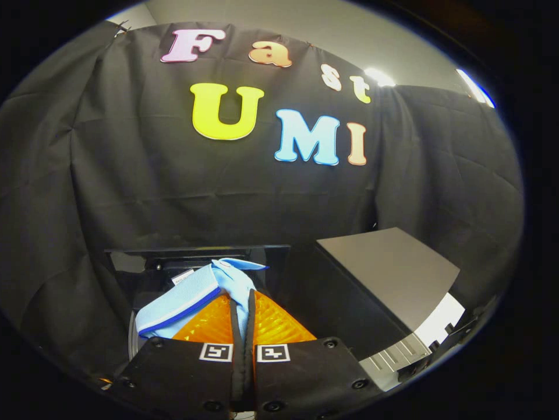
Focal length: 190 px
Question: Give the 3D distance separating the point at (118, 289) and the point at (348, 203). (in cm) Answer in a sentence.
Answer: The 3D distance between the point at (118, 289) and the point at (348, 203) comes to 135.3cm.

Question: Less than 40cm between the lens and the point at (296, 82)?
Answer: No.

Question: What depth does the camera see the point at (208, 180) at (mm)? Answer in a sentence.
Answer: The distance from the camera to the point at (208, 180) is 738mm.

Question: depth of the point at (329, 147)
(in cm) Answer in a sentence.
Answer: The estimated depth of the point at (329, 147) from the camera is 95.6cm.

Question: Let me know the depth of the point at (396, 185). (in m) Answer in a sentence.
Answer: From the lens, the point at (396, 185) is about 1.089m away.

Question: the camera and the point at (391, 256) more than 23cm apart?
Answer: Yes.

